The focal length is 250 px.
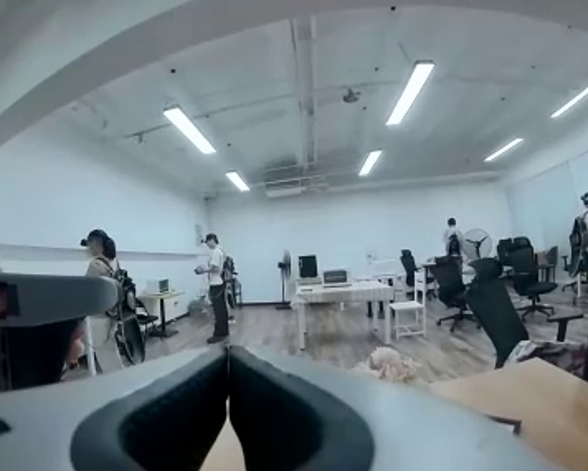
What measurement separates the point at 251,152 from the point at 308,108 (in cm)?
143.1

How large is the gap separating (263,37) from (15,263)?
3240 mm

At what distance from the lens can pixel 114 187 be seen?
2780 millimetres

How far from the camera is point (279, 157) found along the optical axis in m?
4.846

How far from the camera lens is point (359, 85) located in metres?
2.399

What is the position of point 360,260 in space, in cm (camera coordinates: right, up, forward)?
(143.3, -52.5, 541.9)

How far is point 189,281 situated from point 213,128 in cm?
317.9

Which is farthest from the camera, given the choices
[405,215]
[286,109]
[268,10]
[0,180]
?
[405,215]

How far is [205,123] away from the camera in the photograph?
314.9 centimetres

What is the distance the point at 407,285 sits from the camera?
16.542ft

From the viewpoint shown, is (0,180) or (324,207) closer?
(0,180)

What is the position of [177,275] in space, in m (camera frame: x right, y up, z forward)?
(-2.220, -0.795, 4.426)

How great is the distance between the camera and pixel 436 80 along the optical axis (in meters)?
3.134

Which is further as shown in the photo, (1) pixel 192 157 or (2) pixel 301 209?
(2) pixel 301 209

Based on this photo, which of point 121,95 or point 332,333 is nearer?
point 121,95

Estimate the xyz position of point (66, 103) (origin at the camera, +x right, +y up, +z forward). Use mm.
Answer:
(-1075, 665, 800)

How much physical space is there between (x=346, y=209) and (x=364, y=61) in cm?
314.9

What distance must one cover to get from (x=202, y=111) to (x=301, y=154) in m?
2.346

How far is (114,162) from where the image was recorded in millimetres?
2760

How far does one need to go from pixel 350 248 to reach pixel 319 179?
1633 mm

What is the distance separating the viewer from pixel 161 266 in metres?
3.902

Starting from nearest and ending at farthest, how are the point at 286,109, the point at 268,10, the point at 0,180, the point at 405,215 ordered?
the point at 268,10, the point at 0,180, the point at 286,109, the point at 405,215

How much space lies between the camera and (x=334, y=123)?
4075mm
